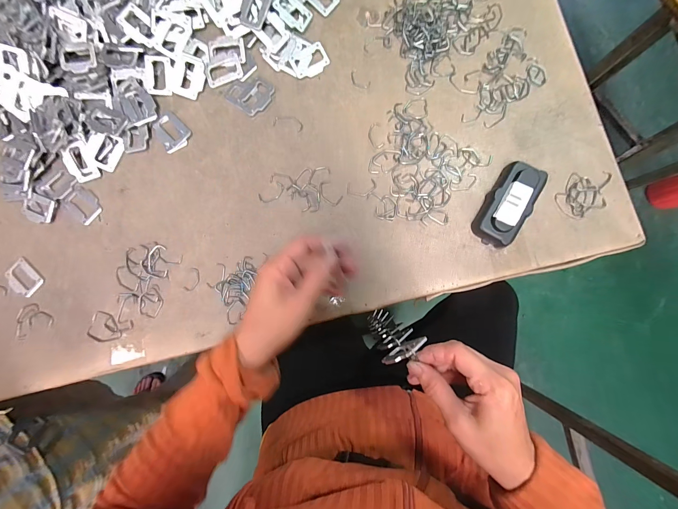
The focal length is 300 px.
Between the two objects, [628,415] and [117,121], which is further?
[628,415]

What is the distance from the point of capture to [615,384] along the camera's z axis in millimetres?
1122

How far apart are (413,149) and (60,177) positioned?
494 mm

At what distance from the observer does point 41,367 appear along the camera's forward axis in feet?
1.292

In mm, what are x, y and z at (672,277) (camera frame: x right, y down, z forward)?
(1234, 85, 1094)

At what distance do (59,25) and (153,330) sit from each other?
447mm

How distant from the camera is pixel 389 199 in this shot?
385 mm

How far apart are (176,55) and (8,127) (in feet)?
0.887

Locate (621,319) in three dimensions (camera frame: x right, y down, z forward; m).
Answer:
(1.084, 0.248, 1.134)

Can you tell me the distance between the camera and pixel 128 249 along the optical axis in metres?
0.401

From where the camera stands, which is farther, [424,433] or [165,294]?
[165,294]

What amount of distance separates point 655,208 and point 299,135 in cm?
144.1

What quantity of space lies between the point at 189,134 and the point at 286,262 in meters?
0.287

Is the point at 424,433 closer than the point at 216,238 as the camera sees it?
Yes

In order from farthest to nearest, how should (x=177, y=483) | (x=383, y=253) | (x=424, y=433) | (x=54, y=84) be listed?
1. (x=54, y=84)
2. (x=383, y=253)
3. (x=424, y=433)
4. (x=177, y=483)

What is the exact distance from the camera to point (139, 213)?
40.9 cm

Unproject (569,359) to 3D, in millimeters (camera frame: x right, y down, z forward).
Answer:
(883, 404, 1134)

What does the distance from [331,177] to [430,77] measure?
192 mm

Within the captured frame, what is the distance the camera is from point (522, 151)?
38.5cm

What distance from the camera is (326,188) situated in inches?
15.45

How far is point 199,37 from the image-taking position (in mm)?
423

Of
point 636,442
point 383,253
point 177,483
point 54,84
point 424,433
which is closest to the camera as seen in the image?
point 177,483

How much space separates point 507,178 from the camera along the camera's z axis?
1.184 feet
